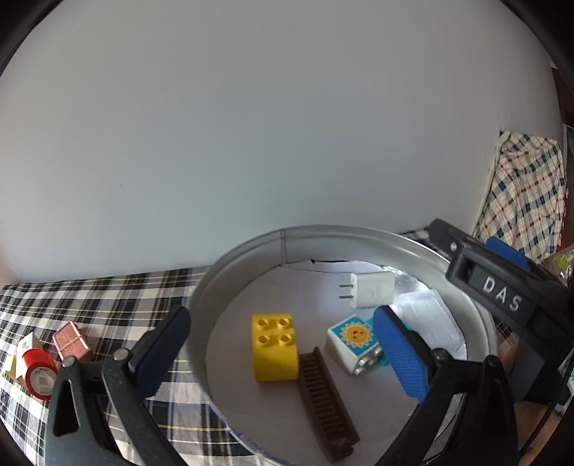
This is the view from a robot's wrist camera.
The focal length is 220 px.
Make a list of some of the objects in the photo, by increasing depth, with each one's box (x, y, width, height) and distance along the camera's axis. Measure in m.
- brown plastic toy ladder: [298, 347, 61, 115]; 0.109 m
- yellow toy block: [252, 313, 46, 69]; 0.141 m
- white sun print block: [325, 315, 58, 60]; 0.155 m
- round metal tray: [187, 227, 310, 237]; 0.222 m
- white power adapter: [339, 271, 56, 38]; 0.229 m

